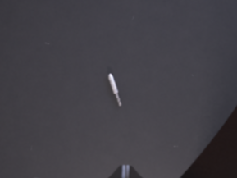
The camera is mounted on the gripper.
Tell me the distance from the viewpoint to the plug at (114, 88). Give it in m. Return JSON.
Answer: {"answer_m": 0.394}
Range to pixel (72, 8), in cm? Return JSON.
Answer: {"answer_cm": 38.1}
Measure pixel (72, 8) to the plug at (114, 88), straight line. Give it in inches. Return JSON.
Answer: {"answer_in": 7.8}
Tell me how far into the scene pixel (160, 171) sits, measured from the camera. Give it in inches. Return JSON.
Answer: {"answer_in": 17.0}
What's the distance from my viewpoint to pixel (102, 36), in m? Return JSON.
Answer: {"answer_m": 0.392}
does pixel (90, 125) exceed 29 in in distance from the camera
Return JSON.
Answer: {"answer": false}
